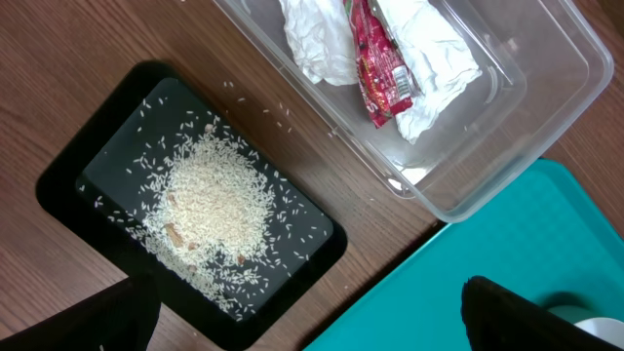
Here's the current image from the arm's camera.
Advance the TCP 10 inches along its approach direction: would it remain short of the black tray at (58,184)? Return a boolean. false
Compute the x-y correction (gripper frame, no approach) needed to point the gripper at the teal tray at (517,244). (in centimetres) right 24.8 centimetres, down 17.0 centimetres
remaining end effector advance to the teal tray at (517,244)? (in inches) 9.3 inches
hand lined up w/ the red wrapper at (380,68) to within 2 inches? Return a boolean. false
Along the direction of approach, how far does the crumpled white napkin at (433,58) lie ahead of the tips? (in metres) 0.266 metres
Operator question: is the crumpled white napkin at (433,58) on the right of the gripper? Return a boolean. true
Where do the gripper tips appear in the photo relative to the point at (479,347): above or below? above
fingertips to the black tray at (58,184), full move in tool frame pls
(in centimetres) left 26.2 centimetres, down 7.8 centimetres, forward 21.5 centimetres
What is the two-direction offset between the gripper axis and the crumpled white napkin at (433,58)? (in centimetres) right 12.1 centimetres, up 3.9 centimetres
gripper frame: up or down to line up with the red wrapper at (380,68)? up
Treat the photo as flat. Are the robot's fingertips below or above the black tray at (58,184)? below
